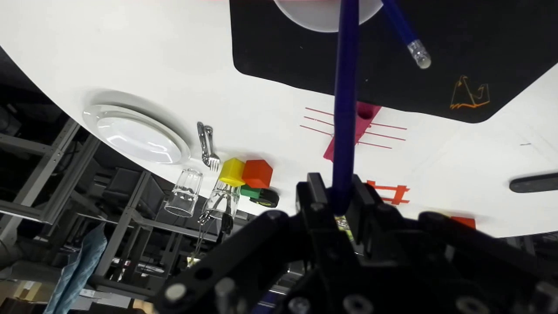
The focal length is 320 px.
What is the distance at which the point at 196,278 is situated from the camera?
87mm

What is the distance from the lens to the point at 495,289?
0.338ft

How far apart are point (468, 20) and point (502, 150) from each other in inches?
10.73

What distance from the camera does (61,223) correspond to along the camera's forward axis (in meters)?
3.698

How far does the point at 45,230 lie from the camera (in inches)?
143.34

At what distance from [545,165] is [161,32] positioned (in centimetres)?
62.9

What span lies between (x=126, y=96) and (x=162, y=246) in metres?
4.448

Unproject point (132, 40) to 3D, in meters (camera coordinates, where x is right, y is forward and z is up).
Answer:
(-0.217, 0.468, 0.175)

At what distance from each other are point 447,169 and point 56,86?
30.66 inches

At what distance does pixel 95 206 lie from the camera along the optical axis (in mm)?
3621

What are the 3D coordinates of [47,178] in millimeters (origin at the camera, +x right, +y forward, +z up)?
(-1393, 1900, -122)

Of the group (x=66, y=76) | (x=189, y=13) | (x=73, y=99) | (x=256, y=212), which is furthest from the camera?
(x=256, y=212)

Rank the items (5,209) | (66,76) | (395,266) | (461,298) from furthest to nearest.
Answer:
(5,209), (66,76), (395,266), (461,298)

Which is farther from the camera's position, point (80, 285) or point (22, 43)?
point (80, 285)

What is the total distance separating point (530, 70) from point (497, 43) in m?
0.061

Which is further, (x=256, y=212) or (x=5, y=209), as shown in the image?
(x=5, y=209)

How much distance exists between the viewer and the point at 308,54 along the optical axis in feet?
1.355

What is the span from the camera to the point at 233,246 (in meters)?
0.101

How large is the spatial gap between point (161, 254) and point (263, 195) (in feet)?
13.932

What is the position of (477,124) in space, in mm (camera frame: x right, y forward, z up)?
(292, 465, 49)

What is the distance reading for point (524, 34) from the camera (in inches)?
12.90

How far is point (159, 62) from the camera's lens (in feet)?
1.643

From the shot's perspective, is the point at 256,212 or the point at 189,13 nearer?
the point at 189,13
